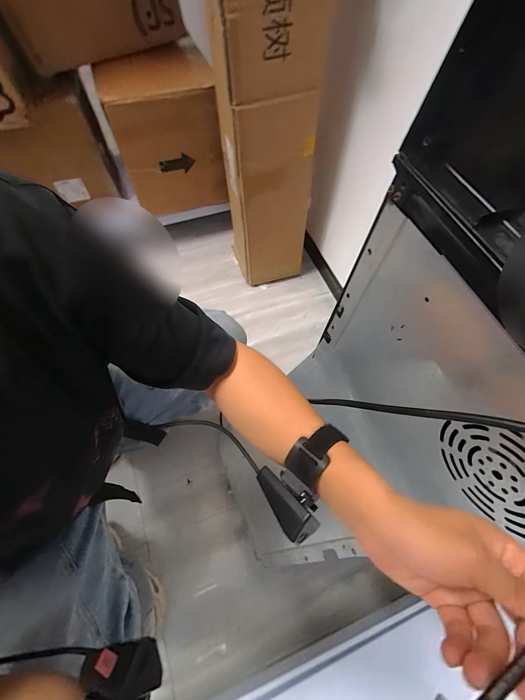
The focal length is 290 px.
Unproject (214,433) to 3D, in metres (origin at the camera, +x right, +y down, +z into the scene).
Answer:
(-0.139, 0.242, 0.840)

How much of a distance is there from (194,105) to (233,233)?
401 millimetres

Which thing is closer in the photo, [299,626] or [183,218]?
[299,626]

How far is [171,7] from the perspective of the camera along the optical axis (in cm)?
70.9

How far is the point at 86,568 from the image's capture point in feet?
1.24

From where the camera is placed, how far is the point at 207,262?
1.09 metres

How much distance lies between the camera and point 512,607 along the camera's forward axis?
6.83 inches

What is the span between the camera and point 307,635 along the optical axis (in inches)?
25.41

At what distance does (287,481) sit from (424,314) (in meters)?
0.25

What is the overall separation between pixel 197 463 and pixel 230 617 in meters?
0.34

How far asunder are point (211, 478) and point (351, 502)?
627mm

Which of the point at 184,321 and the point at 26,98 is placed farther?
the point at 26,98

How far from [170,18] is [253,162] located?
1.370ft

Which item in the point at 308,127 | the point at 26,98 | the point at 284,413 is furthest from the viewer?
the point at 26,98

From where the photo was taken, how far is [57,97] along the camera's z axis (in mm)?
769

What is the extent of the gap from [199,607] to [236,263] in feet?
3.31

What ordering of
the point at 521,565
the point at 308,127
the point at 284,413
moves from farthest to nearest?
the point at 308,127, the point at 284,413, the point at 521,565

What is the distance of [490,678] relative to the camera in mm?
161

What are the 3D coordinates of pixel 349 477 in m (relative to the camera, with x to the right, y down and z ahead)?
(0.072, 0.105, 0.239)

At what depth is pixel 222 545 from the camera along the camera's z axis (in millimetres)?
726

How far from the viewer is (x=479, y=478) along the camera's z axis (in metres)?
0.24

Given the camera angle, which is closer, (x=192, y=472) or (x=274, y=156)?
(x=274, y=156)

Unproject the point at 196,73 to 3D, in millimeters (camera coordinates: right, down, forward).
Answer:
(-174, -733, 771)
